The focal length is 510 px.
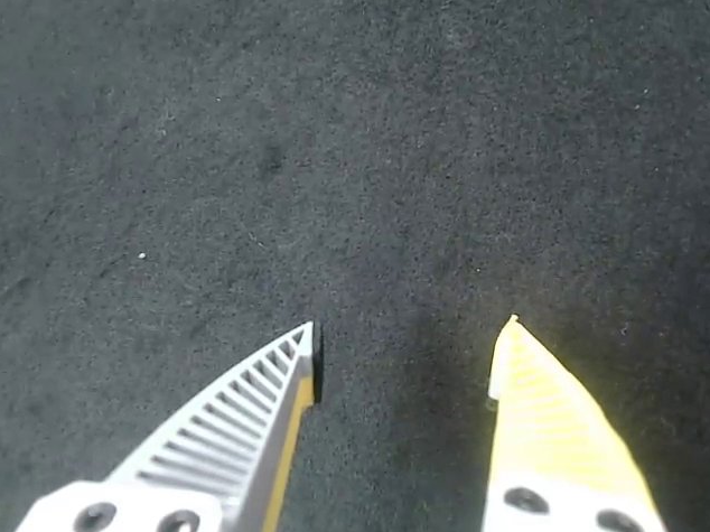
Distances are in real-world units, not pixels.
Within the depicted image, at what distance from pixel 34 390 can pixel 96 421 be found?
0.026 metres

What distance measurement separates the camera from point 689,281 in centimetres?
15.4

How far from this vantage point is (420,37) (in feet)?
0.598

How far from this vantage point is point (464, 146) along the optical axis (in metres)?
0.171

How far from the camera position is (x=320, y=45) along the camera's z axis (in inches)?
7.33

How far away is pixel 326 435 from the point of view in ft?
0.508

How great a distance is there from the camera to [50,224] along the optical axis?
0.599 feet

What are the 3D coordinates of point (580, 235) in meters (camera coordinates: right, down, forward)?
(0.070, -0.009, 0.160)

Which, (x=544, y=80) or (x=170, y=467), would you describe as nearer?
(x=170, y=467)

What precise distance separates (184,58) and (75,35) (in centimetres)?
4.9

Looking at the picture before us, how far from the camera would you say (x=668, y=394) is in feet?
0.485

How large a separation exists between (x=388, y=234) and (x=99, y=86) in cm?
12.6

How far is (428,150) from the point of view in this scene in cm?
17.2

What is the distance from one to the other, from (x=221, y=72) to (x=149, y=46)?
0.032 meters

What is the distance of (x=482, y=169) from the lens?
0.168 metres

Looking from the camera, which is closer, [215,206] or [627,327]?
[627,327]

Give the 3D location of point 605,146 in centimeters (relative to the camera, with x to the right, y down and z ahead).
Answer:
(8.0, -3.8, 16.6)

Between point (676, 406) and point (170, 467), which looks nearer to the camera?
point (170, 467)

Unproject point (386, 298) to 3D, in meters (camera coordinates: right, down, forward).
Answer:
(0.010, 0.010, 0.162)

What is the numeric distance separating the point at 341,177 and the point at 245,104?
46 millimetres

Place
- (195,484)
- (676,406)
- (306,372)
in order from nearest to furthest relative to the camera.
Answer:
(195,484) → (306,372) → (676,406)

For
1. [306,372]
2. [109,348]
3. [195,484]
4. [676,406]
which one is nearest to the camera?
[195,484]

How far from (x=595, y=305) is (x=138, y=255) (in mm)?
150
